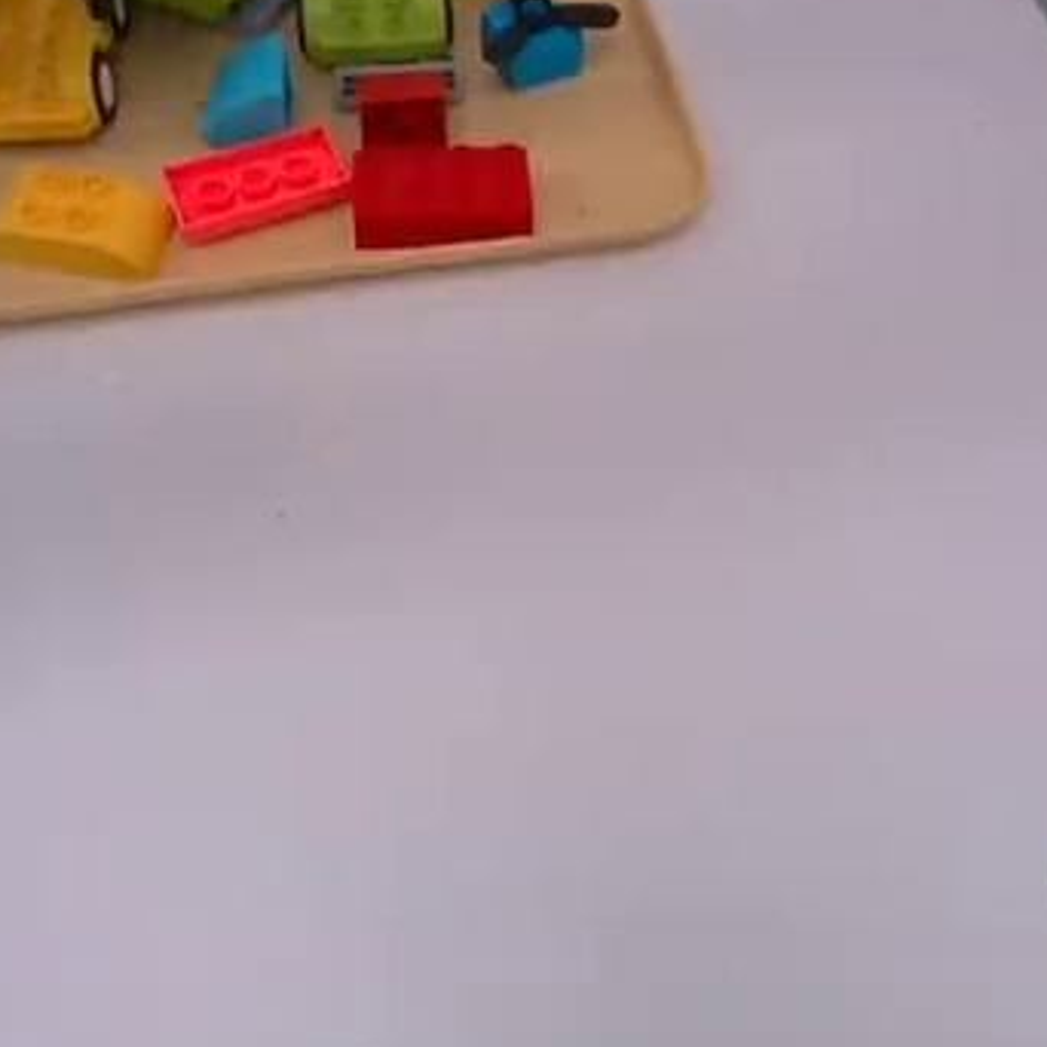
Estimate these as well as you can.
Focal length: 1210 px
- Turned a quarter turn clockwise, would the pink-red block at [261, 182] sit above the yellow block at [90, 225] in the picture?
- No.
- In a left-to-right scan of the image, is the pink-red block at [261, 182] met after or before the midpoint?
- Before.
